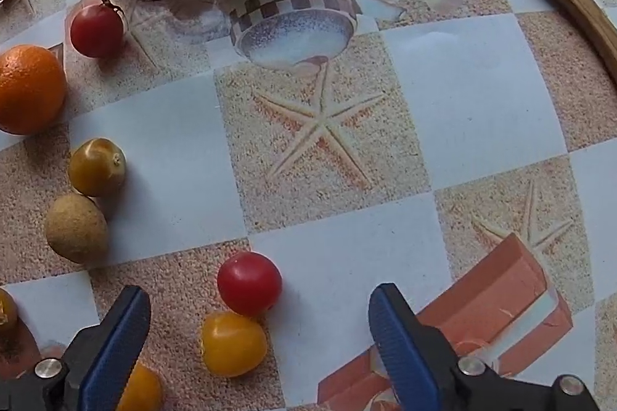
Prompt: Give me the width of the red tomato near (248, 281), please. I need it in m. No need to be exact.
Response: 0.02 meters

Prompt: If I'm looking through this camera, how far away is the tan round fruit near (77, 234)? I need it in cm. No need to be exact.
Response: 12 centimeters

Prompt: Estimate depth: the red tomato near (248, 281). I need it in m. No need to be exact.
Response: 0.11 meters

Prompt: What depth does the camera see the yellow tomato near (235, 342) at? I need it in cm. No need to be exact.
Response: 11 centimeters

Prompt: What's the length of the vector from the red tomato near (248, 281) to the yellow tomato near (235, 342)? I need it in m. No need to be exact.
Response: 0.02 meters

